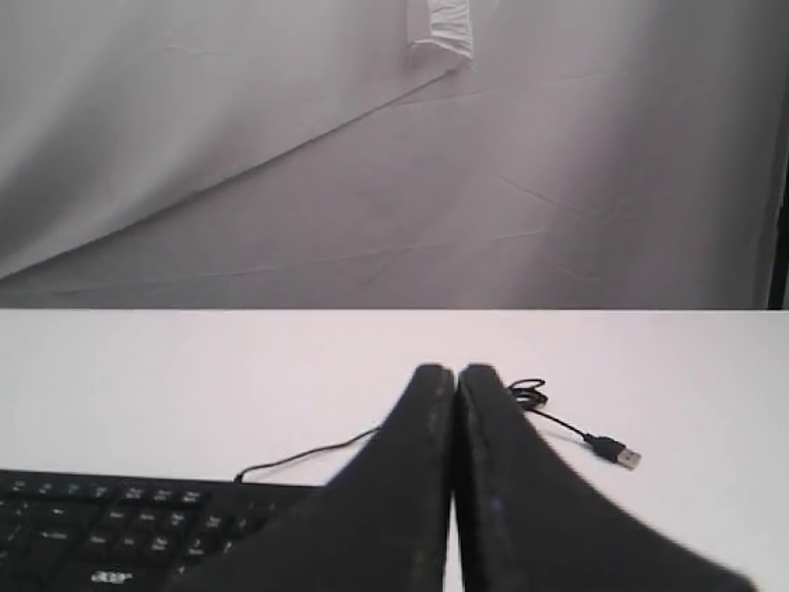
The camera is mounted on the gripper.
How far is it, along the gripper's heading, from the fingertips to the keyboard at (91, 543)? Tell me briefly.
22.0 centimetres.

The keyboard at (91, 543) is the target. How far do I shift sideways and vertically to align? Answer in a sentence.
Adjust 20.4 centimetres left and 22.2 centimetres down.

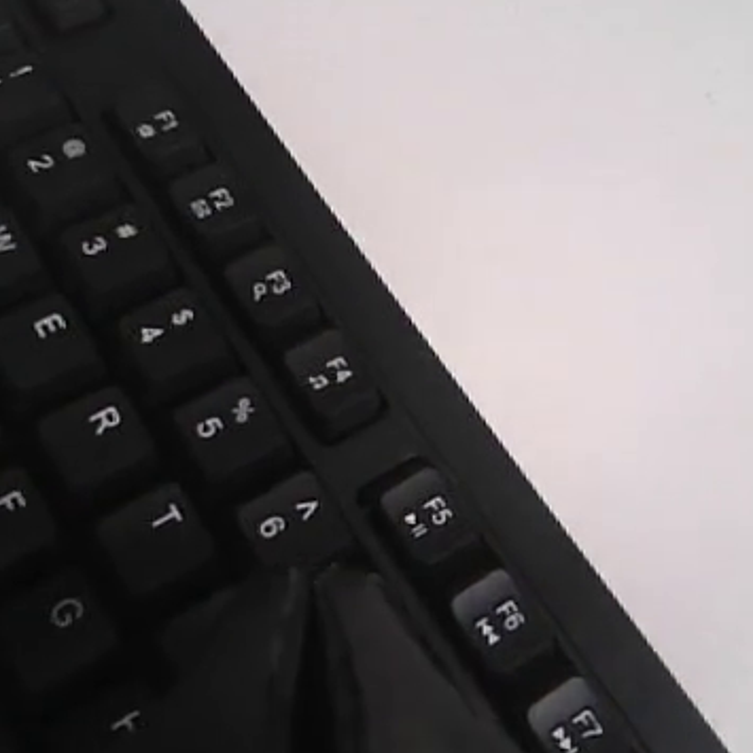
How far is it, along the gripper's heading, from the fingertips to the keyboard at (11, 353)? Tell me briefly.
6.2 centimetres.

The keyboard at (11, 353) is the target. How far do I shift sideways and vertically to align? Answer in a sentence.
Adjust 4.7 centimetres left and 2.2 centimetres up.

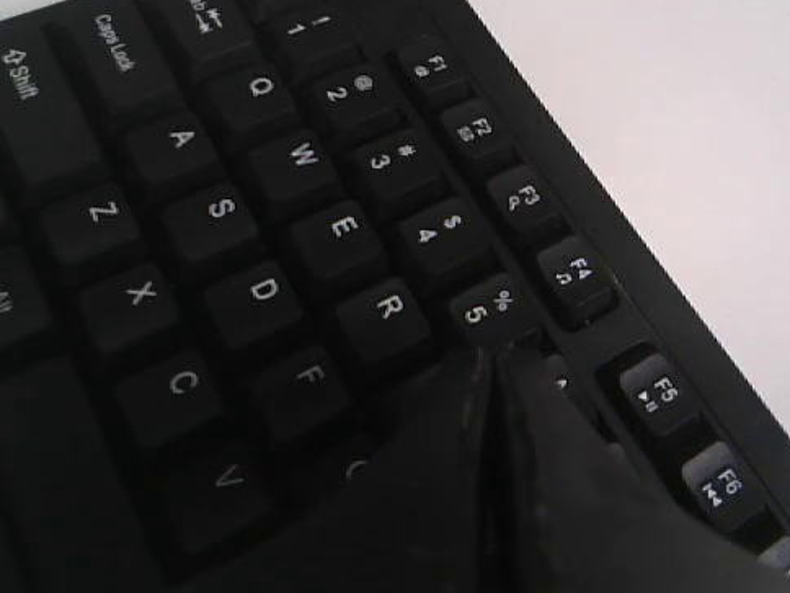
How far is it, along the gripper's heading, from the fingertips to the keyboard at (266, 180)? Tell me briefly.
5.6 centimetres.

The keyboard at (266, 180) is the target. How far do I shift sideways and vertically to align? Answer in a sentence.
Adjust 4.5 centimetres left and 2.4 centimetres up.

